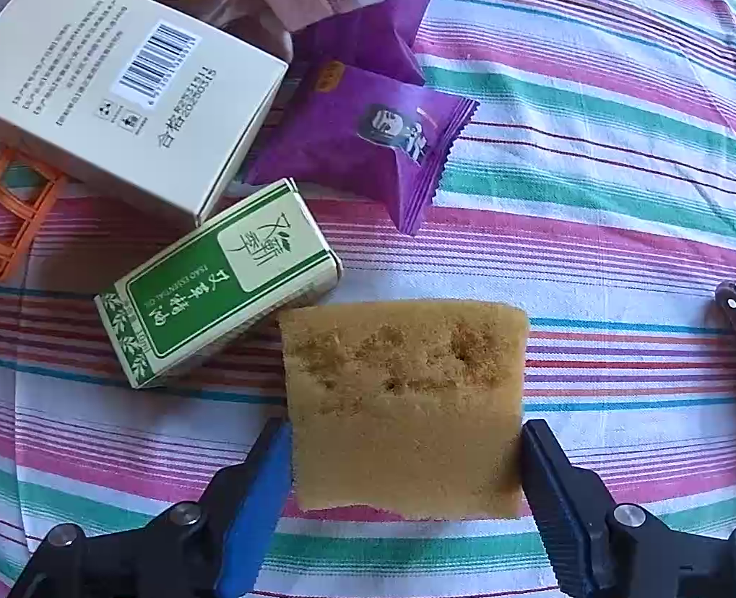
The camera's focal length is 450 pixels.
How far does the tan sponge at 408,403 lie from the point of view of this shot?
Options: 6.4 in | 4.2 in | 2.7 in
4.2 in
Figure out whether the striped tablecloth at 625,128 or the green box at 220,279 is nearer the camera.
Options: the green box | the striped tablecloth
the green box
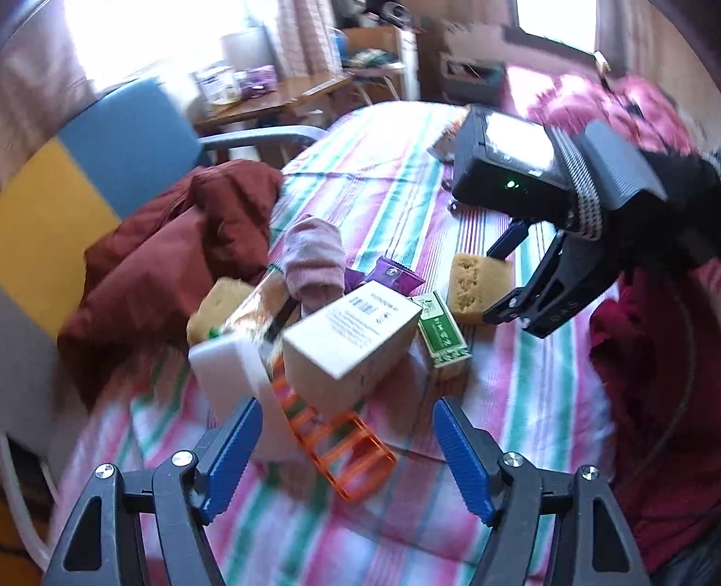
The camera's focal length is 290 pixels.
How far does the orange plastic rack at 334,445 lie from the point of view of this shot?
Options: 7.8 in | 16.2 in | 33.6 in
7.8 in
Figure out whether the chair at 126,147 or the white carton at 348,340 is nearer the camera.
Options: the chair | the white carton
the white carton
